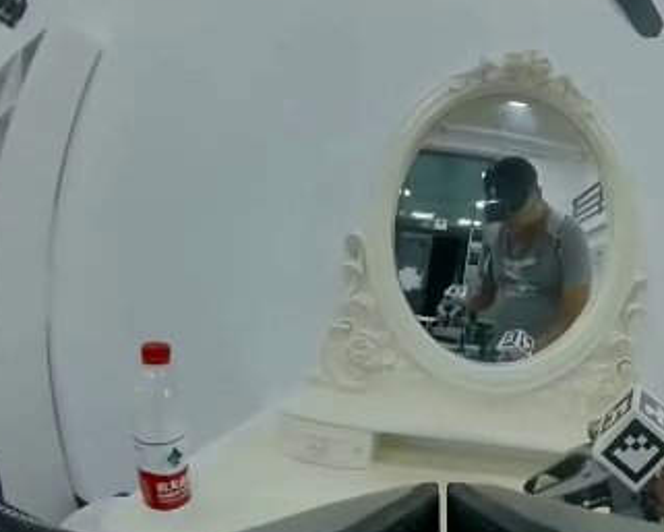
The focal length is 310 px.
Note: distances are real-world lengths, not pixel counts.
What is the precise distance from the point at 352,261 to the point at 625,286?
1.875 feet

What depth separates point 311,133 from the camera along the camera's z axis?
69.6 centimetres

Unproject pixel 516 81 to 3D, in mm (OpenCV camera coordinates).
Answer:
(350, -414, 557)

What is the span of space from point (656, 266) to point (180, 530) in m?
0.951

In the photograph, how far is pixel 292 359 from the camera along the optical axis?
67.6 cm

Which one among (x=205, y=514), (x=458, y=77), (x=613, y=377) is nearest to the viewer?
(x=205, y=514)

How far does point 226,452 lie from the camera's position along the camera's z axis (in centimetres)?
52.1

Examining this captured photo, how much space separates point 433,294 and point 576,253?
0.324 metres

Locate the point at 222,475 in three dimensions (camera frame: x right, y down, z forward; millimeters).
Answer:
(-195, 313, 444)

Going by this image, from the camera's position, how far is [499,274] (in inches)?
22.96

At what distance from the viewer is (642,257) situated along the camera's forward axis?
445 millimetres

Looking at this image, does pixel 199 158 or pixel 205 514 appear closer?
pixel 205 514

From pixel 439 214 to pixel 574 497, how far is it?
0.562 metres

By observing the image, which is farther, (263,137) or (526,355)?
(263,137)

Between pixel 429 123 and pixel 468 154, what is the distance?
0.105 metres

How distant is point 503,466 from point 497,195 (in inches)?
21.81

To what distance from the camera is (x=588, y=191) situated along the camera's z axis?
52.0cm

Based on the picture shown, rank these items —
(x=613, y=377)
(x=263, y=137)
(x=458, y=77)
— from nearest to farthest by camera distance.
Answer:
(x=613, y=377), (x=458, y=77), (x=263, y=137)

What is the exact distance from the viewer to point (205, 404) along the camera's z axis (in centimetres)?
75.7

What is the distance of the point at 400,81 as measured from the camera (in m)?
0.639

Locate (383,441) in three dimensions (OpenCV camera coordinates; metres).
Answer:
(0.074, 0.303, 0.484)

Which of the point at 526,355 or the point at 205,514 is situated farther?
the point at 526,355

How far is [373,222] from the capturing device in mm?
636
